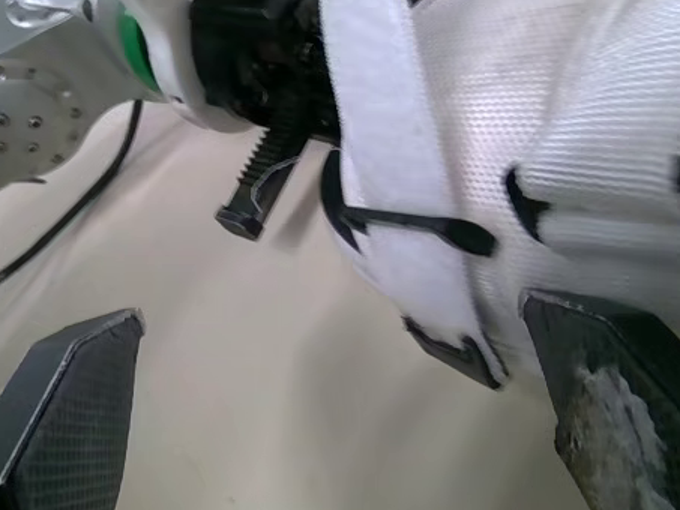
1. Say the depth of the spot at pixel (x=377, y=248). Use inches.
4.4
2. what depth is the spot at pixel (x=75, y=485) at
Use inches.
2.6
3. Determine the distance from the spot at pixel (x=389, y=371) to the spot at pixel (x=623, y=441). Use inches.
3.5
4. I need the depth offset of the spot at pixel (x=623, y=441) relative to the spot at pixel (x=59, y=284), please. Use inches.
-7.6
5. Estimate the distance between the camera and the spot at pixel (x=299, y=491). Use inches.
6.0
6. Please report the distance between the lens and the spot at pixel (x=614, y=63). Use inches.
3.2
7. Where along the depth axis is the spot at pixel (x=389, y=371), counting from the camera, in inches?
6.3
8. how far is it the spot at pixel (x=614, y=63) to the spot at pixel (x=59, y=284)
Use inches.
10.0
